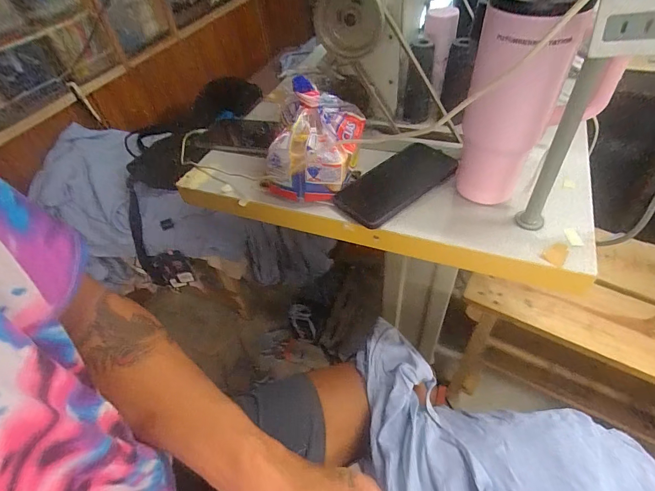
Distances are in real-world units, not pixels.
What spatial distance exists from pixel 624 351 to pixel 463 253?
1.356ft

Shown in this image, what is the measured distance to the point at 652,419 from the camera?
79.0 centimetres

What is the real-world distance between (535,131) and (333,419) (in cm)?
42.6

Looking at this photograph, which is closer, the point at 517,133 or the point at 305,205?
the point at 517,133

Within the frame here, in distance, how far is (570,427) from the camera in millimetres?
432

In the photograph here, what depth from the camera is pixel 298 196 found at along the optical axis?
47.3cm

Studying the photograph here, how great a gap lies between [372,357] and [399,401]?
7.5 cm

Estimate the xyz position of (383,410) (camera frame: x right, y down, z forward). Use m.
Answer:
(0.072, 0.215, 0.474)

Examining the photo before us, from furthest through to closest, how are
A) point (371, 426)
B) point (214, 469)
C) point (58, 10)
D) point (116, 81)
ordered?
point (116, 81)
point (58, 10)
point (371, 426)
point (214, 469)

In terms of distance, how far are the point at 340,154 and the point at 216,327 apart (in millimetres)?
939

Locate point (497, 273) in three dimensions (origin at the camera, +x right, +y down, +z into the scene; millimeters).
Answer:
(191, 32, 409)

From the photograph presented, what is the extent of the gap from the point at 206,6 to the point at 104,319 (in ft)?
3.467

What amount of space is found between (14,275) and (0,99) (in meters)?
0.819

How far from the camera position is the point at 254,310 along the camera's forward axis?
1214 millimetres

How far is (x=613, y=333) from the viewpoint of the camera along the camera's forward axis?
2.025 feet

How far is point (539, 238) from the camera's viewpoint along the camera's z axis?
1.319ft

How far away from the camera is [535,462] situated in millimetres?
400

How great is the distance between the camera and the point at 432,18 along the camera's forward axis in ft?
1.702

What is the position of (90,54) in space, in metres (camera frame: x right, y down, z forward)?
(-0.577, -0.466, 0.889)

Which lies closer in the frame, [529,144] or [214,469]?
[214,469]

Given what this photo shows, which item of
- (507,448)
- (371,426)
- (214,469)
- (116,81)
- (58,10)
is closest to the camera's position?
(214,469)

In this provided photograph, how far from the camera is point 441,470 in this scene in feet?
1.331

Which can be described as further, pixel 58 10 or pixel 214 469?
pixel 58 10
